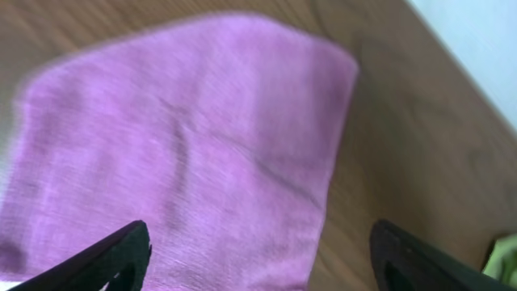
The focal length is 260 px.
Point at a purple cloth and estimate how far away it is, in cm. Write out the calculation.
Pixel: (182, 122)
Edge pixels: (18, 139), (333, 162)
Size in the image = √((333 − 18)² + (162 − 139)²) = 316 px
Physical size ≈ 30.7 cm
Distance from the camera = focal length × physical size ÷ size in the image = 260 × 30.7 ÷ 316 = 25.3 cm
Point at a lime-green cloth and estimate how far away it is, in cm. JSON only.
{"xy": [499, 269], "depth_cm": 36.6}
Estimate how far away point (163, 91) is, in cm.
25.6
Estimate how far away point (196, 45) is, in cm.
26.7
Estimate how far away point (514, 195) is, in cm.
40.6
